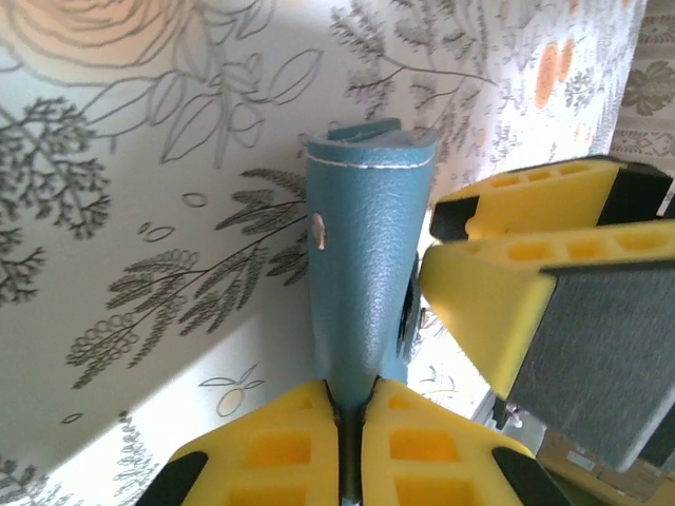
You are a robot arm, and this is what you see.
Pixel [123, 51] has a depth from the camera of 3 in.
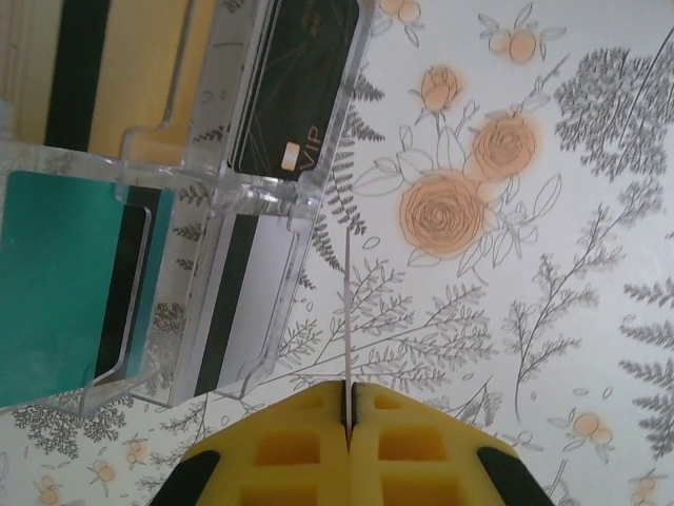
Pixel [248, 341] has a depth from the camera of 8 in.
